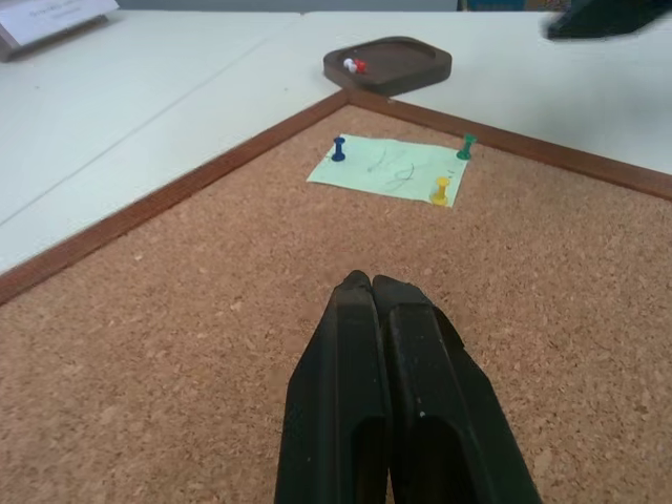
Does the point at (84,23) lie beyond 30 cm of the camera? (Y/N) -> Y
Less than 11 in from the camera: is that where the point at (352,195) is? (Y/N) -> Y
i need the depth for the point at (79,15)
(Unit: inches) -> 20 in
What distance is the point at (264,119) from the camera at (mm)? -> 298 mm
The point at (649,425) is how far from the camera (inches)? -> 4 in
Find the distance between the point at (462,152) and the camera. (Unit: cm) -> 22 cm
